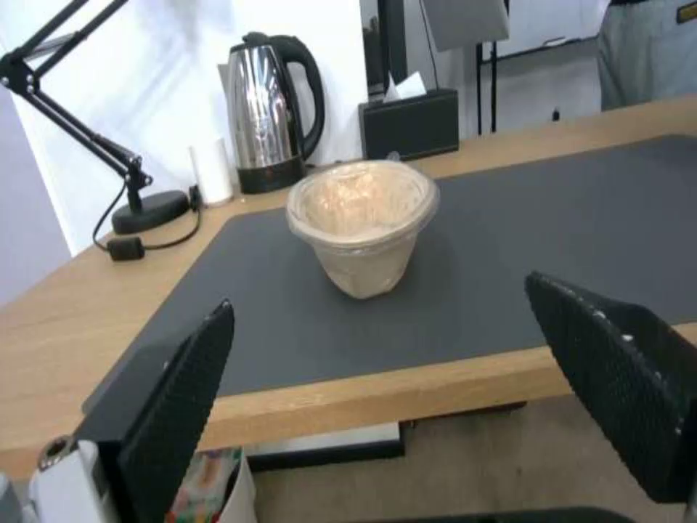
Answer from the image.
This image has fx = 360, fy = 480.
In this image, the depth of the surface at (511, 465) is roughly 106.9 centimetres.
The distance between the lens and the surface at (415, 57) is 255.4 centimetres.
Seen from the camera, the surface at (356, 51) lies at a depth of 75.2 centimetres.
